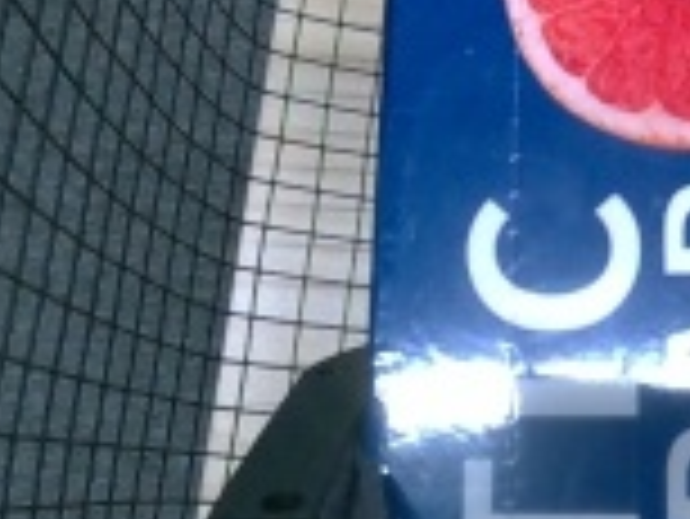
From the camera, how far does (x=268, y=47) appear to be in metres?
0.331

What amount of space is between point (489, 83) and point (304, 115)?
25.1 cm

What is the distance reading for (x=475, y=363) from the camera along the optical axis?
82 mm

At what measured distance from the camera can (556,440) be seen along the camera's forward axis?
0.259 feet

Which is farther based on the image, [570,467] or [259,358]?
[259,358]

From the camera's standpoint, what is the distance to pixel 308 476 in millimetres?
78

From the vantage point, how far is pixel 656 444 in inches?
3.03

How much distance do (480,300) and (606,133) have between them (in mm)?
19

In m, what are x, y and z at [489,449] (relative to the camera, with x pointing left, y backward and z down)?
(-0.012, -0.080, 0.016)

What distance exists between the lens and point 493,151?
0.286 ft

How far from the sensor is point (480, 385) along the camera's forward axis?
82 mm

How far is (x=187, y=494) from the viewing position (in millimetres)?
306

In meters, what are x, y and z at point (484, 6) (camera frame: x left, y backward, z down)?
(-0.013, -0.091, -0.023)

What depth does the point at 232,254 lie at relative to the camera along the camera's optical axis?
0.321m

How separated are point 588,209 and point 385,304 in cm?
1.9

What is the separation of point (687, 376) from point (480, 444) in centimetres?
1.8

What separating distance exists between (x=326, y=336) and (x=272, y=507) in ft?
0.806

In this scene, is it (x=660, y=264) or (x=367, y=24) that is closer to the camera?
(x=660, y=264)

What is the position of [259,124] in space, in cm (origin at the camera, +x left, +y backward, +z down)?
(2.6, -33.3, -4.3)
